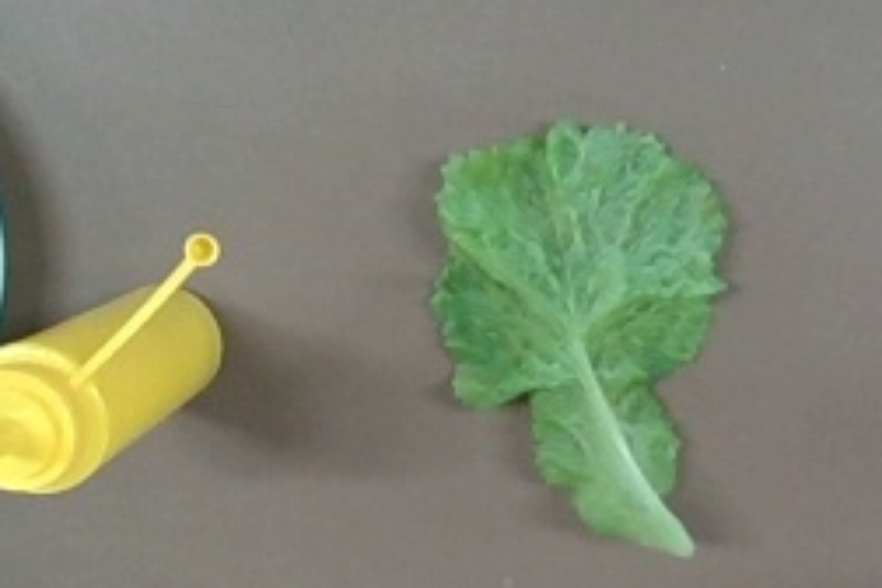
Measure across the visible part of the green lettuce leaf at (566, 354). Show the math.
True size ≈ 13.6 cm
Edges: (552, 479), (594, 128)
Size in pixels = √((594 - 552)² + (479 - 128)²) = 354 px
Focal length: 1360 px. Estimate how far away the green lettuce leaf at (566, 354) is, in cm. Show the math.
Depth = focal length × true size / size in pixels = 1360 × 13.6 / 354 = 52.2 cm
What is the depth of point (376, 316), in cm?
54.0
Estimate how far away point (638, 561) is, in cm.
56.5
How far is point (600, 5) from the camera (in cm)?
50.7
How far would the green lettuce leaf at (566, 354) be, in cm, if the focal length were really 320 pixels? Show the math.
Depth = focal length × true size / size in pixels = 320 × 13.6 / 354 = 12.3 cm
